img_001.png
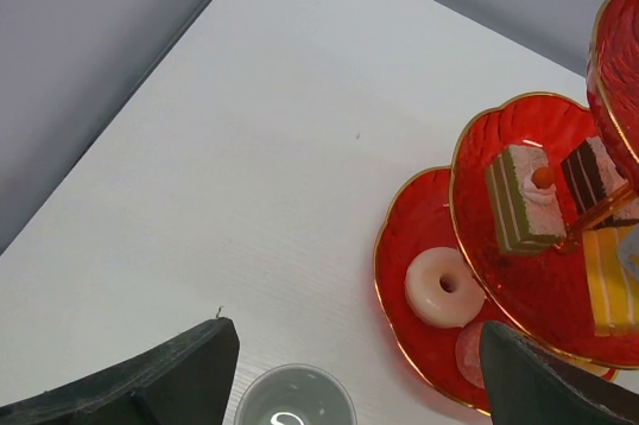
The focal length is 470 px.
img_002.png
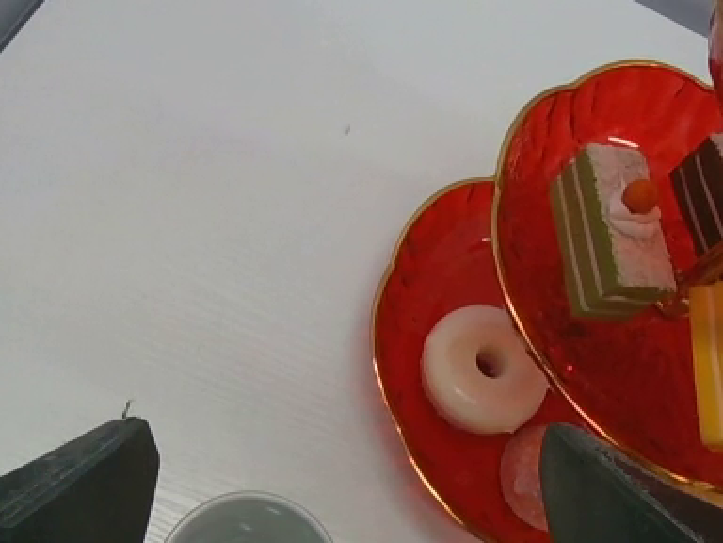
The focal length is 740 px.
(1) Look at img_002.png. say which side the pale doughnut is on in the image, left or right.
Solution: right
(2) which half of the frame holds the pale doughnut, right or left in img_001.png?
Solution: right
